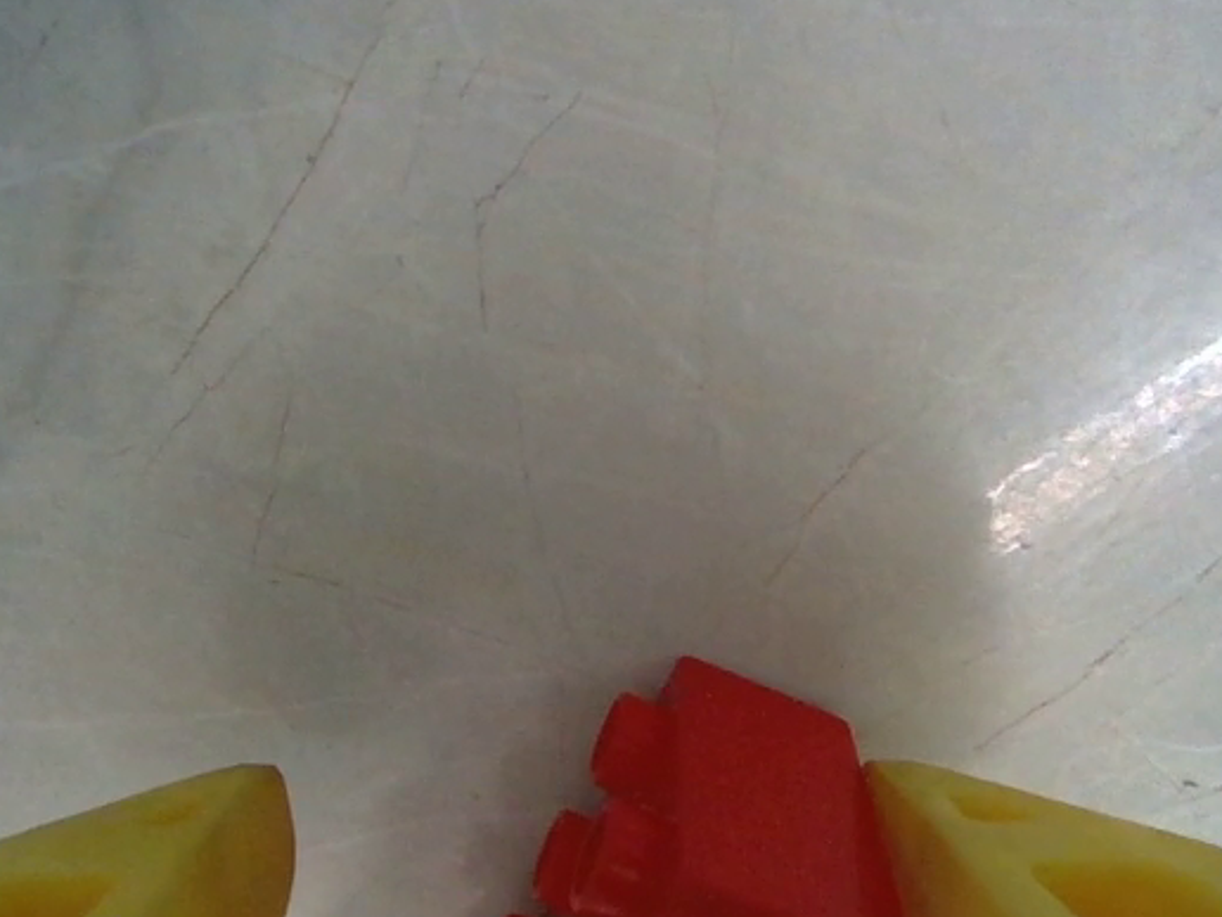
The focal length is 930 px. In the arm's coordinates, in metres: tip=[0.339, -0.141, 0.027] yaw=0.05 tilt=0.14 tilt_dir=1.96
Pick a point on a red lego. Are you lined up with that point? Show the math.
Red lego: pixel (730, 851)
Going straight down, the gripper lands at: (569, 814)
Error right in the image ≈ 0.014 m
Error up in the image ≈ 0.008 m, after correcting for the viewing angle (in raw pixels, the point is below the landing spot)
Image right, in the arm's axes = (cos(yaw), sin(yaw)) = (cos(0.05), sin(0.05)) = (0.999, 0.050)
Image up, in the arm's axes = (-sin(yaw), cos(yaw)) = (-0.050, 0.999)
Move = error right · image right + error up · image up = 0.014 · (0.999, 0.050) + 0.008 · (-0.050, 0.999) = (0.014, 0.009) m
Goal = tip + move = (0.339, -0.141) + (0.014, 0.009) = (0.353, -0.132) m
Distance to move = √(0.014² + 0.009²) = 0.017 m
Lined up (within 0.02 m)? 0.017 < 0.02, so yes
